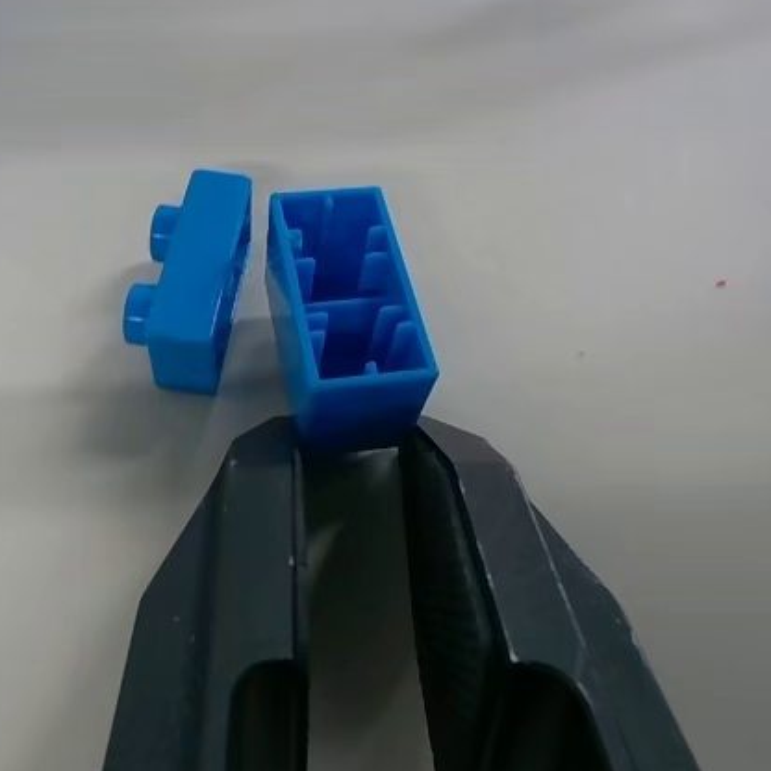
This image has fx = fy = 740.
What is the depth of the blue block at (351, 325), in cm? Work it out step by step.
True size ≈ 3.7 cm
Edges: (323, 189), (376, 446)
Size in the image = √((376 − 323)² + (446 − 189)²) = 262 px
Depth = focal length × true size ÷ size in the image = 740 × 3.7 ÷ 262 = 10.5 cm
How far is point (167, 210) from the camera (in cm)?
11.3
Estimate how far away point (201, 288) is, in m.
0.103
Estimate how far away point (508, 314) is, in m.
0.116
